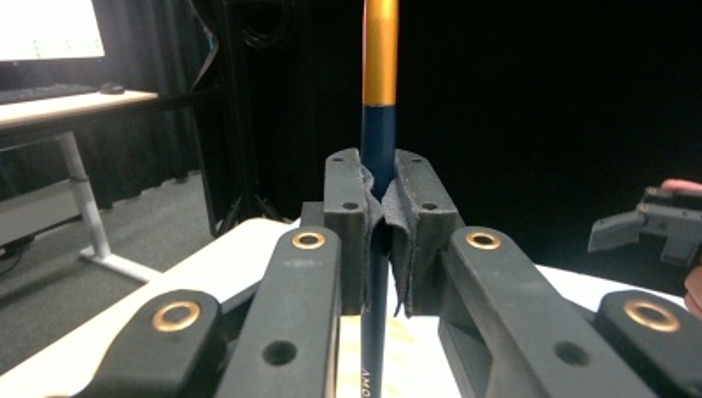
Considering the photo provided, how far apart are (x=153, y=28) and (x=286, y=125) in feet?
4.63

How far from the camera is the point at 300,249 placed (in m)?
0.07

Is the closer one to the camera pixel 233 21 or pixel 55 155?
pixel 233 21

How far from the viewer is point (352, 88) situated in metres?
1.19

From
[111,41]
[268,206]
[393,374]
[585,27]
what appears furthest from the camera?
[111,41]

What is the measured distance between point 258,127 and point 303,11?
442 millimetres

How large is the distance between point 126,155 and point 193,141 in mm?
466

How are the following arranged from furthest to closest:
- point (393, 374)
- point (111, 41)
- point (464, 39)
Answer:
point (111, 41) → point (464, 39) → point (393, 374)

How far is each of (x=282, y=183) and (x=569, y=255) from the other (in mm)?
976

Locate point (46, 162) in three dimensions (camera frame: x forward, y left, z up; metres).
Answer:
(1.626, 1.323, 0.160)

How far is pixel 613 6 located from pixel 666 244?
0.80 metres

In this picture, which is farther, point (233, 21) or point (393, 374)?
point (233, 21)

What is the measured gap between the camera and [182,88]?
2395 mm

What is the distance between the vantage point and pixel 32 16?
1.31 m

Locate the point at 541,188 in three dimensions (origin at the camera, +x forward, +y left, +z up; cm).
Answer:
(101.9, -51.2, 2.8)

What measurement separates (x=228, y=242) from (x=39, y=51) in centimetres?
136.0

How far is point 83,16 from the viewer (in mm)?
1431

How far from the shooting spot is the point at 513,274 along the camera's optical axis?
65 mm

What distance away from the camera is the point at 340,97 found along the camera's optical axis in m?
1.22

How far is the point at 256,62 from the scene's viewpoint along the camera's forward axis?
132.9cm

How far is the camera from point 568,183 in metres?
0.99

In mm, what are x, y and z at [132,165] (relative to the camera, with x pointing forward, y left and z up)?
(2183, 1269, 193)
